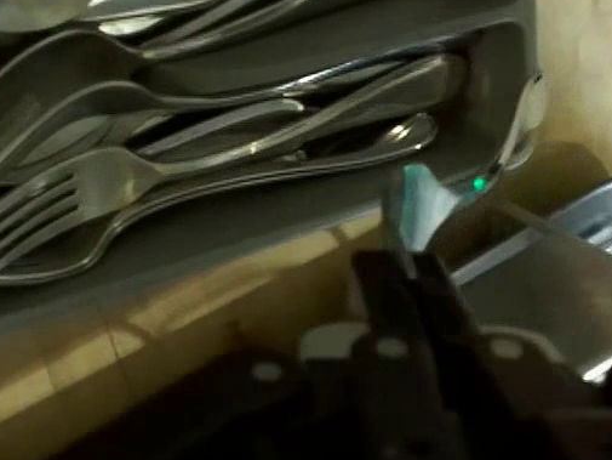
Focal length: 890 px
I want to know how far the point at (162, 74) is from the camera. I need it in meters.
approximately 0.297 meters
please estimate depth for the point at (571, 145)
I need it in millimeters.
approximately 413 millimeters
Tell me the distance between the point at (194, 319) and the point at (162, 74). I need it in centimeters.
approximately 11.2 centimeters
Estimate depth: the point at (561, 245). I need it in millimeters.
approximately 343 millimeters
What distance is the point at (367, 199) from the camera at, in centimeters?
approximately 33.1 centimeters
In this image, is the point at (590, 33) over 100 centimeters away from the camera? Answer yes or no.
no
